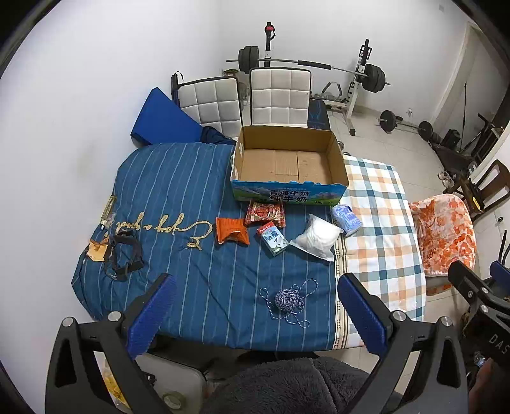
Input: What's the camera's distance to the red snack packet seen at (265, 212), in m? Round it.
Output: 0.56 metres.
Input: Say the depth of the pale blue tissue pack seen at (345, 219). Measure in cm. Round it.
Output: 53 centimetres.
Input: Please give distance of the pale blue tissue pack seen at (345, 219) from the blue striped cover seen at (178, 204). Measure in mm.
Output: 518 millimetres.
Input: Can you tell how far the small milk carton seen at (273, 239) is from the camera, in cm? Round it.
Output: 52 centimetres.
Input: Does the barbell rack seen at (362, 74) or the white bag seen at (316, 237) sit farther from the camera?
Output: The barbell rack.
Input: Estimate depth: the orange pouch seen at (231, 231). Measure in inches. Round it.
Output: 20 inches.
